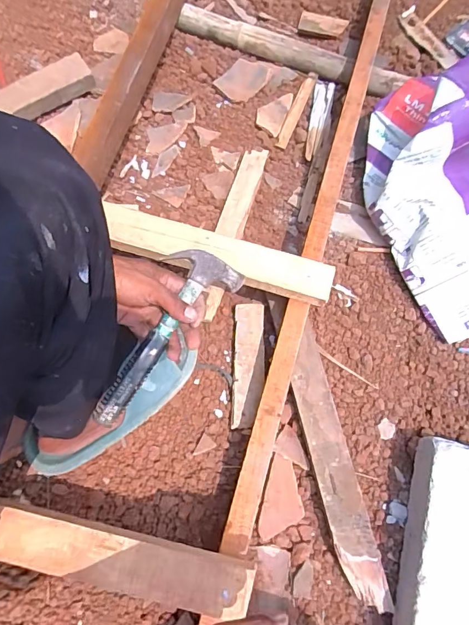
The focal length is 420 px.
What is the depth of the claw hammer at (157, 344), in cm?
46.2
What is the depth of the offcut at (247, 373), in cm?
66.2
